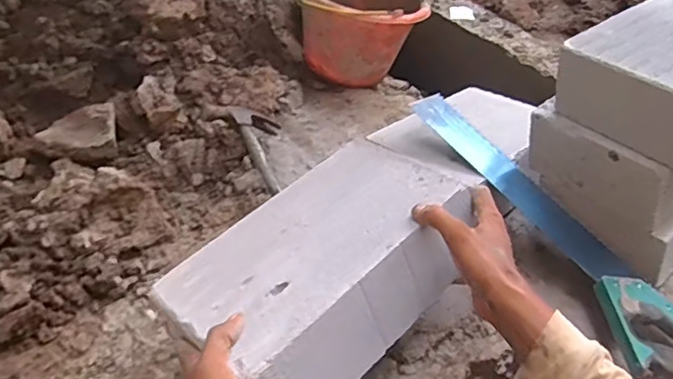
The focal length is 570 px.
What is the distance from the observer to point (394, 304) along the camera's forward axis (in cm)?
56.6

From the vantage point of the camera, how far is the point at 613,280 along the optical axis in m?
0.647

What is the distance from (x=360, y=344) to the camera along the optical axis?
547mm

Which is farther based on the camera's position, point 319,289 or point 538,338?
point 319,289

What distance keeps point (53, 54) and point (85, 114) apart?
0.143 m

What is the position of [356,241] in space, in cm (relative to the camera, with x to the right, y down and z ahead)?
(2.3, 5.0, 57.1)

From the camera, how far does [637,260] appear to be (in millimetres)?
710

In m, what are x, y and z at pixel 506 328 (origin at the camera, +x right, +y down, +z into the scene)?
(0.157, 0.128, 0.510)

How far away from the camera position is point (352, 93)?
120.7cm

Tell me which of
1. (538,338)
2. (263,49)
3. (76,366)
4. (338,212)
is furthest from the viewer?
(263,49)

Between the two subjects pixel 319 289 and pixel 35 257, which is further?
pixel 35 257

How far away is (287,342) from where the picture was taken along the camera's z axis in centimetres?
49.7

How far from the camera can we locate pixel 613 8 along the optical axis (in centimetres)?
144.5

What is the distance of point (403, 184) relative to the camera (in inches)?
24.27

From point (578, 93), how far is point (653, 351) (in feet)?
1.017

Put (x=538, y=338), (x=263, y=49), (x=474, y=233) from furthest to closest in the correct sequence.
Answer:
(x=263, y=49), (x=474, y=233), (x=538, y=338)

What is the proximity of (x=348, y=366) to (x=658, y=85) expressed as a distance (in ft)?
1.428

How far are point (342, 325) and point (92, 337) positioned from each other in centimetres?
34.0

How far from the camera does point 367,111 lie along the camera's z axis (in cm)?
113.6

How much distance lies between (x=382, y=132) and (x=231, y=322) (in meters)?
0.412

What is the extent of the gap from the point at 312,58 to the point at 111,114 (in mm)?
412

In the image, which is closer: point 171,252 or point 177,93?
point 171,252

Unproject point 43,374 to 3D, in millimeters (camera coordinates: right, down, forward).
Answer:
(-301, 193, 684)
